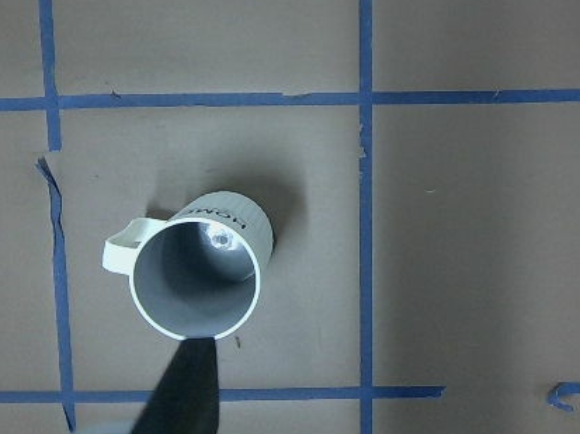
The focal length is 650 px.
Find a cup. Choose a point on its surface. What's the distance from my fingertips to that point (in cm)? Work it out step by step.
Where the fingertips would meet: pixel (411, 354), depth ≈ 16.0 cm
Cup: pixel (193, 266), depth ≈ 50.8 cm
Forward = object depth - fingertip depth = 50.8 - 16.0 = 34.8 cm
Right of the fingertips ≈ -14.3 cm
Down from the fingertips ≈ 5.6 cm
Distance = √(forward² + right² + down²) = √(34.8² + (-14.3)² + 5.6²) = 38.0 cm
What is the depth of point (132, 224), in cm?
48.3
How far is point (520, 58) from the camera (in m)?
0.499
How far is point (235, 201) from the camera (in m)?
0.480
